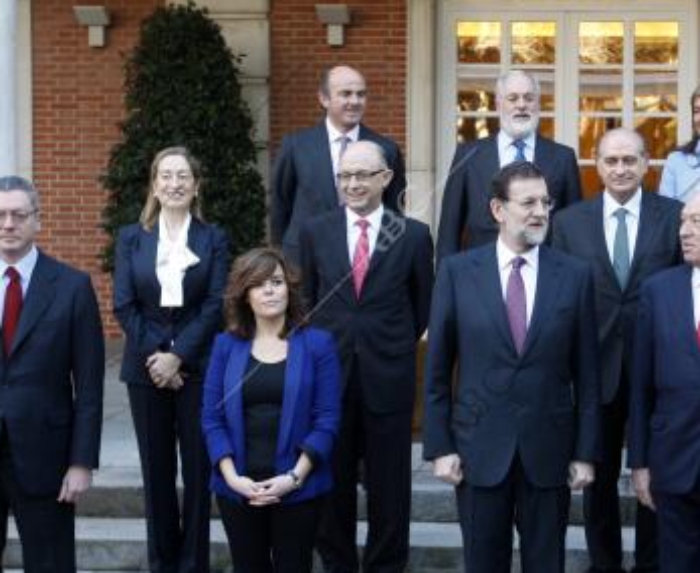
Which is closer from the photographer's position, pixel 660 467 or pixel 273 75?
pixel 660 467

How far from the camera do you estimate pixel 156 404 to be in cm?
642

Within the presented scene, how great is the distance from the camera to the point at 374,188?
6.17 m

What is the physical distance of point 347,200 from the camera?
6.26 meters

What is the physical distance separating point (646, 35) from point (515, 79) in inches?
269

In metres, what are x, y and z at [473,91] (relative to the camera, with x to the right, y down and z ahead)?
(1.02, -1.61, 13.44)

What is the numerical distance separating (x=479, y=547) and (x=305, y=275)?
143 cm

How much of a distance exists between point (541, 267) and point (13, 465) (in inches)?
75.9

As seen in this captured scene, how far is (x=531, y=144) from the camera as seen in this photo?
6.84 meters

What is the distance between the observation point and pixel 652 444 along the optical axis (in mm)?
5447

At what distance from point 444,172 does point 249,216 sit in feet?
5.92

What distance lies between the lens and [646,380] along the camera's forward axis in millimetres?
5455

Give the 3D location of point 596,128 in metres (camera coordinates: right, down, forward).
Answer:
(2.03, -1.31, 13.37)

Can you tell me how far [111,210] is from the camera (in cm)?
1253

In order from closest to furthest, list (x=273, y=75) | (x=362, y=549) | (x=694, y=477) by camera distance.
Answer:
(x=694, y=477), (x=362, y=549), (x=273, y=75)

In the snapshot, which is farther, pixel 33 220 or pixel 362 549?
pixel 362 549

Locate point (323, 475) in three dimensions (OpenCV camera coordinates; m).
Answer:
(-0.09, 0.63, 5.50)

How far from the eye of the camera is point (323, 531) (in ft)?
21.0

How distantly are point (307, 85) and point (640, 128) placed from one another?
275 cm

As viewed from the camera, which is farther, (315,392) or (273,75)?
(273,75)

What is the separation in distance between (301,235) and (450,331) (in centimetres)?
112

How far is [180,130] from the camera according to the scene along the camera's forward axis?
12.2 metres

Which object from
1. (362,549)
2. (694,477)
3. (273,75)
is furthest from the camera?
(273,75)
